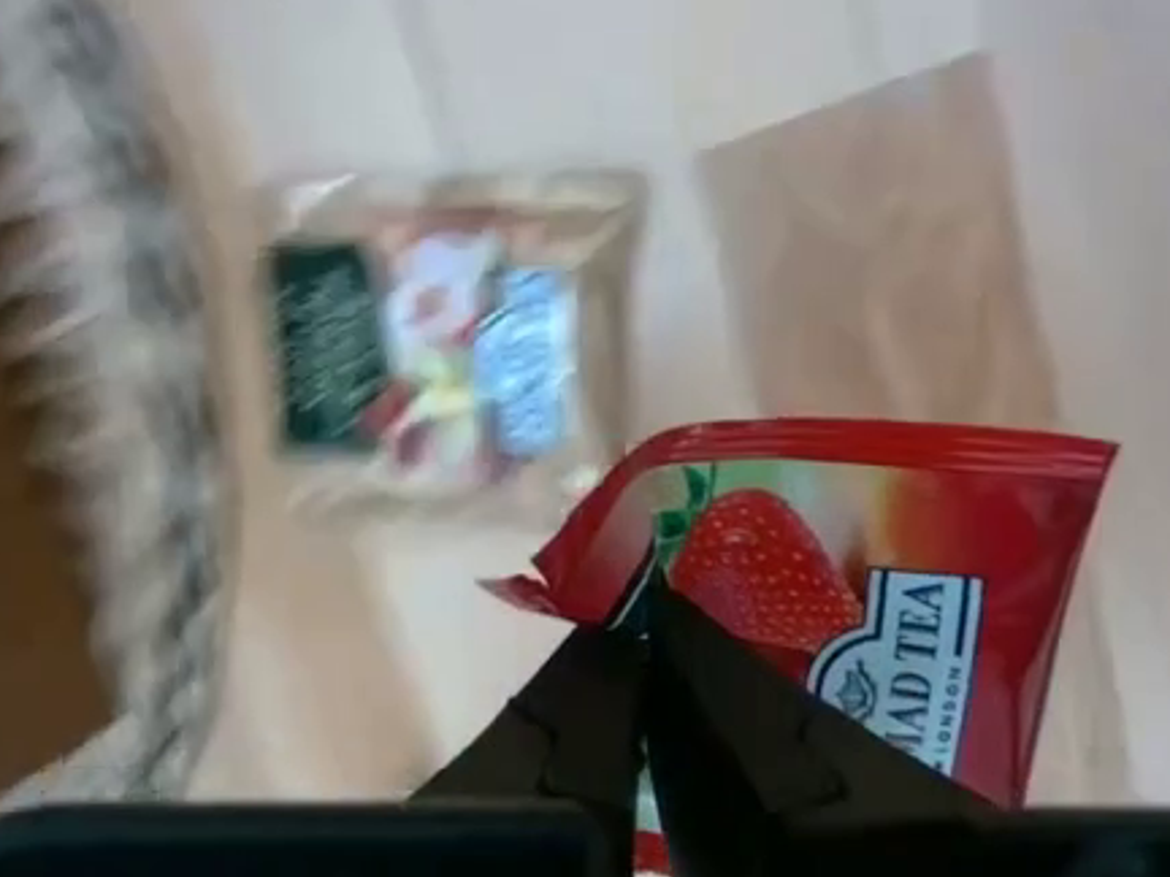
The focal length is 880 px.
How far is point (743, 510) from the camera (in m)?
0.10
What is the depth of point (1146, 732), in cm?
14.7
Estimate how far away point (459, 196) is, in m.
0.16
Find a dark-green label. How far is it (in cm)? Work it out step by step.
Position in the image: (323, 304)
Endpoints: (318, 244), (340, 448)
Span in pixels = √((340 − 318)² + (448 − 244)²) = 205 px
Real span ≈ 4.0 cm
Depth = focal length × real span / span in pixels = 880 × 4.0 / 205 = 17.2 cm
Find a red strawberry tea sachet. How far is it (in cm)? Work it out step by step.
Position in the image: (870, 542)
Endpoints: (587, 500), (1058, 625)
Span in pixels = √((1058 − 587)² + (625 − 500)²) = 487 px
Real span ≈ 5.6 cm
Depth = focal length × real span / span in pixels = 880 × 5.6 / 487 = 10.1 cm
